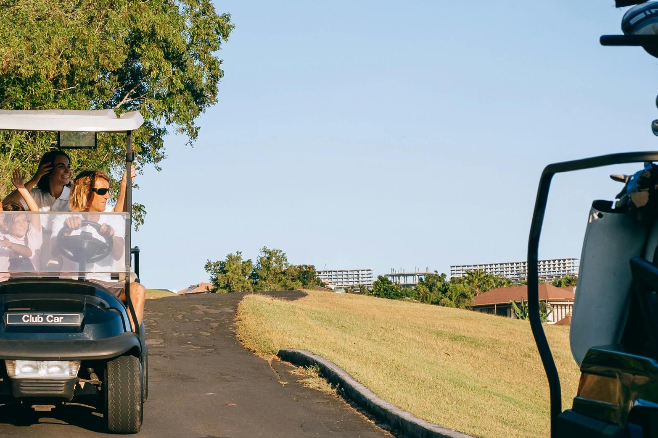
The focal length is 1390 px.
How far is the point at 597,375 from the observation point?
216 inches

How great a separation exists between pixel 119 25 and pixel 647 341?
37241 millimetres

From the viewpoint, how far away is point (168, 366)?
57.4ft

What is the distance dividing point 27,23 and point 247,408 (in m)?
13.2

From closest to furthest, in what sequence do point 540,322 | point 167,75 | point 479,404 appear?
point 540,322, point 479,404, point 167,75

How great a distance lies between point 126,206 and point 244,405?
265 cm

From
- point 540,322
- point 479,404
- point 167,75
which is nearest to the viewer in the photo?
point 540,322

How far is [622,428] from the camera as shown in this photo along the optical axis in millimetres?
5118

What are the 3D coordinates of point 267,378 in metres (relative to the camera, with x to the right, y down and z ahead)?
(-0.74, 1.93, 16.80)

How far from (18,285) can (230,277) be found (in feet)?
133

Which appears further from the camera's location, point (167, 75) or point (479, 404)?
point (167, 75)

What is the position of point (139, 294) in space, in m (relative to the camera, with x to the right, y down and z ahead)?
(-1.79, 0.72, 13.40)

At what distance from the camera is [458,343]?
27.1 metres

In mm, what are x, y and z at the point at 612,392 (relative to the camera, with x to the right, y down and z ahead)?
(1100, 673, 5313)

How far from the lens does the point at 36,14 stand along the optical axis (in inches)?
1074

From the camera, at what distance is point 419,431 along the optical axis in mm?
13094

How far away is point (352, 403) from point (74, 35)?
20799mm

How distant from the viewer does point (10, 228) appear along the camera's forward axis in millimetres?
13318

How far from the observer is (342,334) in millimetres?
22943

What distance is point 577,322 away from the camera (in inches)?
224

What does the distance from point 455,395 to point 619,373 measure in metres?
13.2

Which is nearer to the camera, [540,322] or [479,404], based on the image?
[540,322]

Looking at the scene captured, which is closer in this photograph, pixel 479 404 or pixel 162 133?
pixel 479 404
